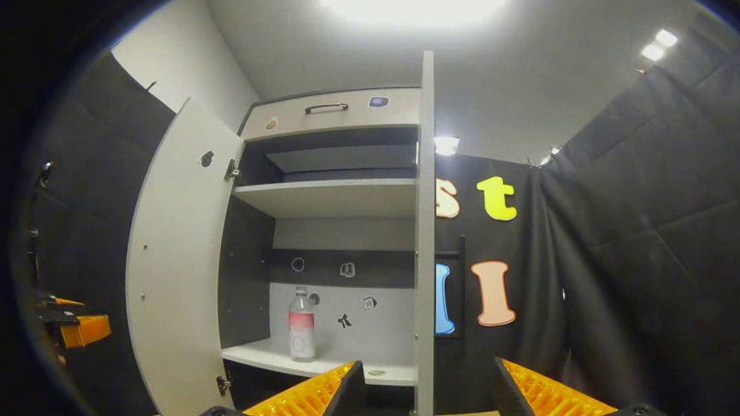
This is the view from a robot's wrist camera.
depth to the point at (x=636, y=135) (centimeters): 53.7
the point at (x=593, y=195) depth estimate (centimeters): 77.6
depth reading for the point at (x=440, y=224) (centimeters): 111.8
